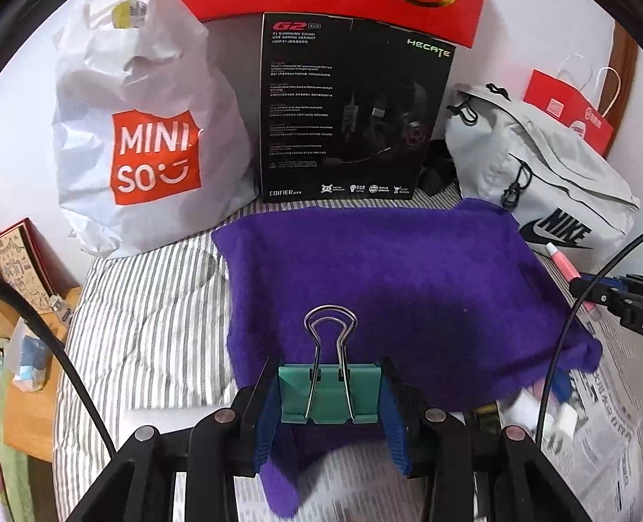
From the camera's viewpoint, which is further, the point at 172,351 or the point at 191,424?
the point at 172,351

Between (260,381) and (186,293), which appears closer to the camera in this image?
(260,381)

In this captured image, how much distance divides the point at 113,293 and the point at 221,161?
0.18m

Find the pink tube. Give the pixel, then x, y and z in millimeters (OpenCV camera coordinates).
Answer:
(562, 262), at (218, -7, 178)

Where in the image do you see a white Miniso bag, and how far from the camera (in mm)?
[150, 130], 172 mm

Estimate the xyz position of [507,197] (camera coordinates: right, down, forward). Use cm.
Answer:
(23.3, -8.9, 28.6)

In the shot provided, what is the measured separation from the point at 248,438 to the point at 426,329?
0.19 metres

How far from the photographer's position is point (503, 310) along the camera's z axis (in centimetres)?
24.2

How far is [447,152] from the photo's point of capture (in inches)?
15.58

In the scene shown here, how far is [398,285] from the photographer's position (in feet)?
0.83

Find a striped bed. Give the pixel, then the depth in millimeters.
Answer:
[154,305], 226 millimeters

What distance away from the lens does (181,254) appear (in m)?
0.27

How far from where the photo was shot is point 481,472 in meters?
0.05

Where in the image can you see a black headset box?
(352, 112)

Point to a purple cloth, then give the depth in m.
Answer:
(401, 287), 0.254 m

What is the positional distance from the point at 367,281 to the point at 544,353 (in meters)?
0.21

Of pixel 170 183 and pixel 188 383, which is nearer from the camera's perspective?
pixel 188 383

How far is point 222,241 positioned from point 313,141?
0.492 ft

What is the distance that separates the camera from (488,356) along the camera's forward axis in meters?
0.20

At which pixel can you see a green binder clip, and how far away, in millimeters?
[329,392], 99 millimeters

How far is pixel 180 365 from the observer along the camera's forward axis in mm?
188

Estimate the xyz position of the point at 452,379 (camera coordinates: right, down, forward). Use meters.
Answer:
(0.106, 0.093, 0.188)

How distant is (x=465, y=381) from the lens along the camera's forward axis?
0.613 feet
